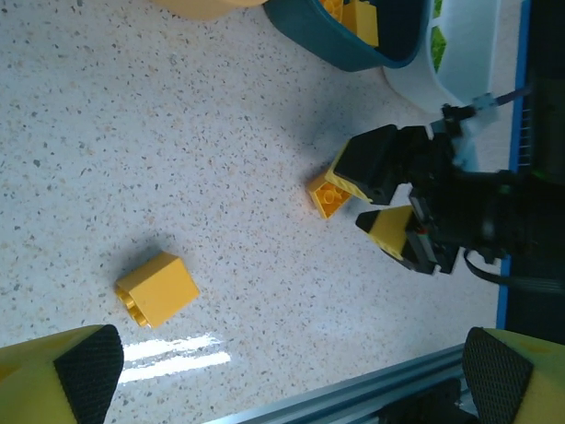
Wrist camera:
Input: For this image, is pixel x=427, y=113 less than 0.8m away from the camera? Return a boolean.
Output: true
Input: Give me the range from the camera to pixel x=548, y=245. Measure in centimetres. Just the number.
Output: 21.1
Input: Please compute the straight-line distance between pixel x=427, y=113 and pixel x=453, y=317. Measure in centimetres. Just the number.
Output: 31.2
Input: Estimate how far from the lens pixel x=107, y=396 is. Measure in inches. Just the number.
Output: 3.5
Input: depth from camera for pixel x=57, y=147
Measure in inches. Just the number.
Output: 8.7
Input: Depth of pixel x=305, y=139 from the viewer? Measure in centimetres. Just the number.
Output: 34.6
